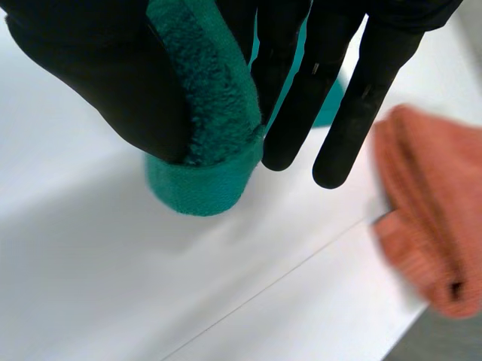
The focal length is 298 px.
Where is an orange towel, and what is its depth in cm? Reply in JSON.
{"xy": [430, 212], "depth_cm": 30.2}
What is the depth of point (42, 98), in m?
0.20
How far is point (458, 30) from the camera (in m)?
0.55
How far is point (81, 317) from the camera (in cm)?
18.5
